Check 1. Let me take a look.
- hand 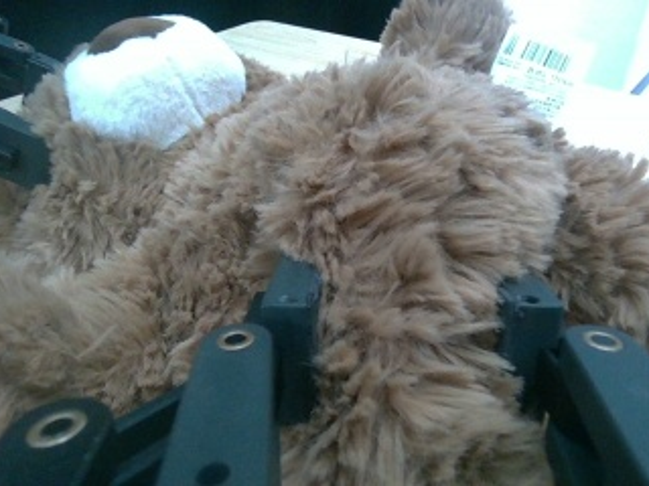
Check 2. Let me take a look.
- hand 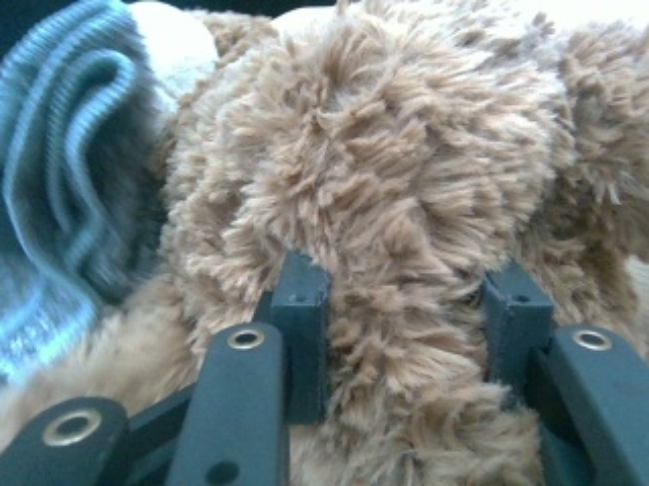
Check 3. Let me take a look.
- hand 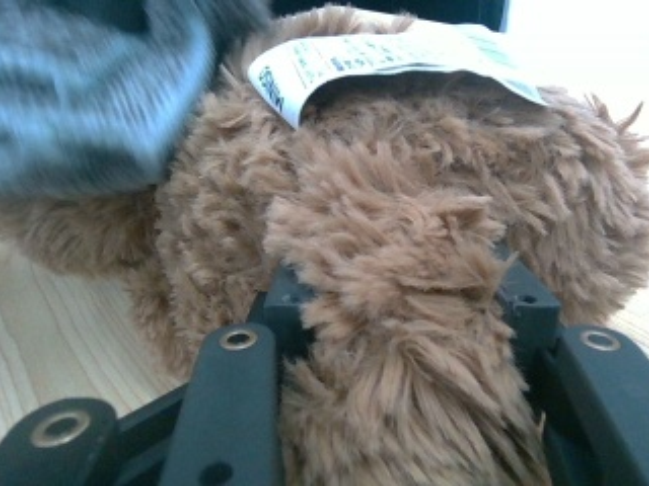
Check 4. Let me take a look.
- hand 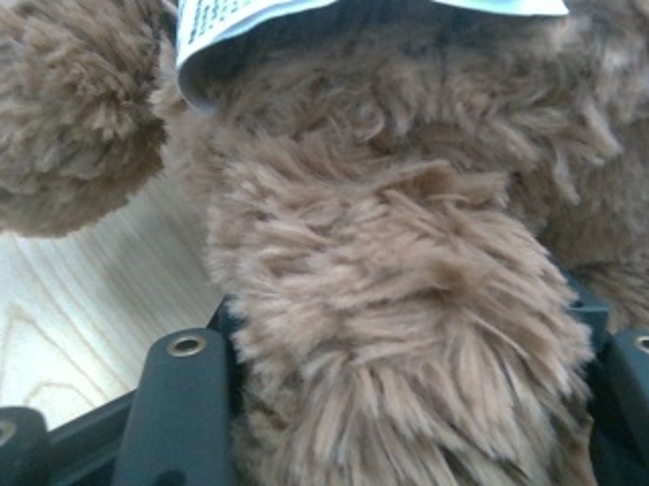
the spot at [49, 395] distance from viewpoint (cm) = 12.7
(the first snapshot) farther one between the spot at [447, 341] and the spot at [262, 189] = spot at [262, 189]
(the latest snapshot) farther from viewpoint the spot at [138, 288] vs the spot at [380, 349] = spot at [138, 288]
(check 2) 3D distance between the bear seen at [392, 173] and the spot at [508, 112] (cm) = 2.6
